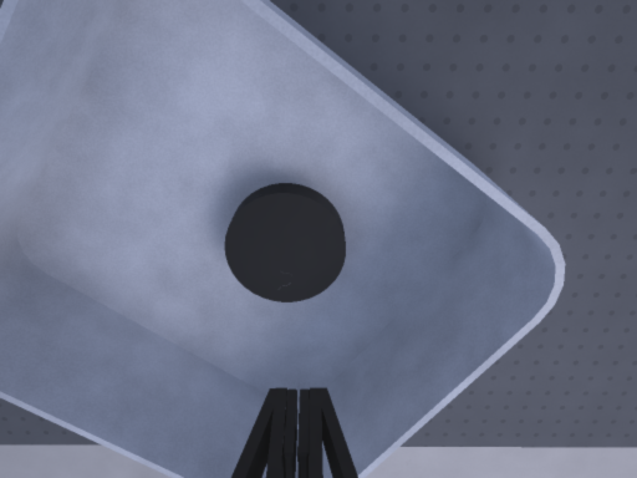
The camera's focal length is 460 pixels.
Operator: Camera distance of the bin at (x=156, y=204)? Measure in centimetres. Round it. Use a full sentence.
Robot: In this image, the depth of the bin at (x=156, y=204) is roughly 20 centimetres.
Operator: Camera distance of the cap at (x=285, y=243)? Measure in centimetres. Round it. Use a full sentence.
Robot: In this image, the depth of the cap at (x=285, y=243) is roughly 20 centimetres.
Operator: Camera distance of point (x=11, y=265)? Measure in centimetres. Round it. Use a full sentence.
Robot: In this image, the depth of point (x=11, y=265) is roughly 21 centimetres.
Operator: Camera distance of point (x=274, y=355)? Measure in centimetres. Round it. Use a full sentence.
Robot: In this image, the depth of point (x=274, y=355) is roughly 24 centimetres.
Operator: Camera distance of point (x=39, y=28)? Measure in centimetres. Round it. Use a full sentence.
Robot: In this image, the depth of point (x=39, y=28) is roughly 13 centimetres.
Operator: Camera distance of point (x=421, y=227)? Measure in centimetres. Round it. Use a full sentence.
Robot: In this image, the depth of point (x=421, y=227) is roughly 21 centimetres.
